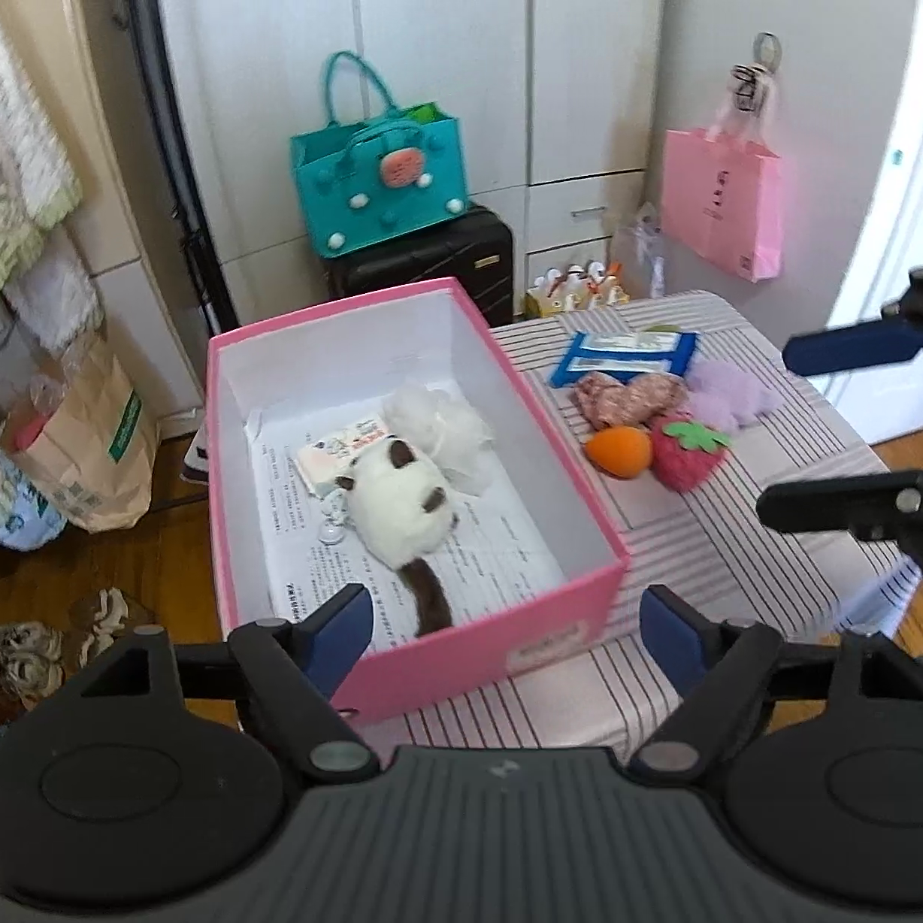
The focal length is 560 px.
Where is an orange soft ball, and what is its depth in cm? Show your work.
Location: (619, 449)
Edge pixels: (584, 452), (652, 452)
Size in the image = 652 − 584 = 68 px
Real size ≈ 5.4 cm
Depth = focal length × real size / size in the image = 560 × 5.4 / 68 = 44.5 cm
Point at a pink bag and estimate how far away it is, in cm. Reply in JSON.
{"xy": [719, 200], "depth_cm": 98.5}
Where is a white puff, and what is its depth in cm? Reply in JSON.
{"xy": [438, 424], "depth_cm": 41.8}
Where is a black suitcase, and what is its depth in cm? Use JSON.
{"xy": [430, 259], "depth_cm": 95.5}
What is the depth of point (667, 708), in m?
0.32
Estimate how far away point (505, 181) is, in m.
1.14
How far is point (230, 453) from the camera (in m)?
0.36
